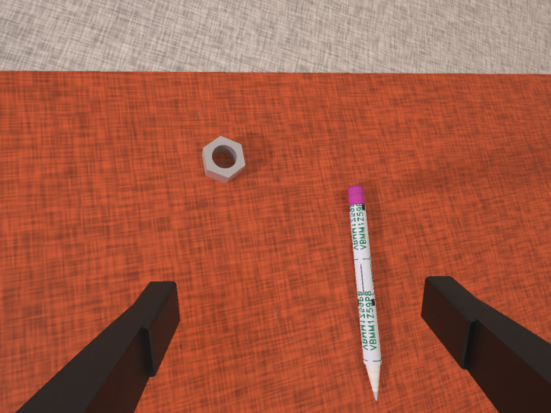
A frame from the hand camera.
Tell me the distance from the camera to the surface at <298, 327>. 21.6 cm
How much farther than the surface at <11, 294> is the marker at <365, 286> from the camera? 4.6 cm
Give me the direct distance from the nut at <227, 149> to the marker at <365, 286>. 13.4 cm
